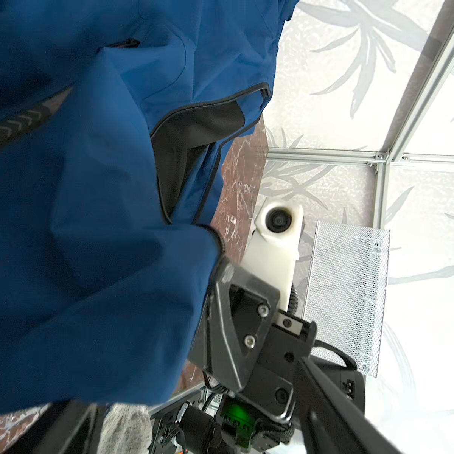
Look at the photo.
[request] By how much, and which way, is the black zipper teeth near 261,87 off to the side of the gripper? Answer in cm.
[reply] right 10.2 cm
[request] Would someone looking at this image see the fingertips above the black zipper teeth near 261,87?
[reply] no
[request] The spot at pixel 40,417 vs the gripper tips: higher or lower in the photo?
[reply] lower
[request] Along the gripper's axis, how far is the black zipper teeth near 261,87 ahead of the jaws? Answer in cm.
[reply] about 39.3 cm
